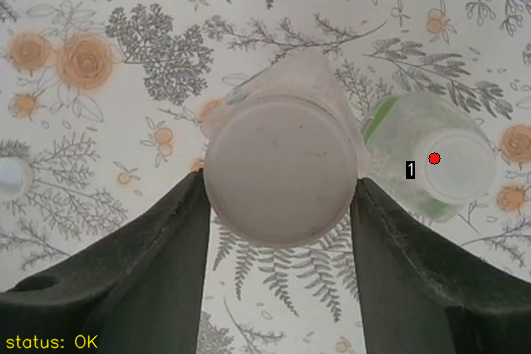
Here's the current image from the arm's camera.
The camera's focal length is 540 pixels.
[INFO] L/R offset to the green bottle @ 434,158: Right by 6 centimetres
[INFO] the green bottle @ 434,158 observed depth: 22 centimetres
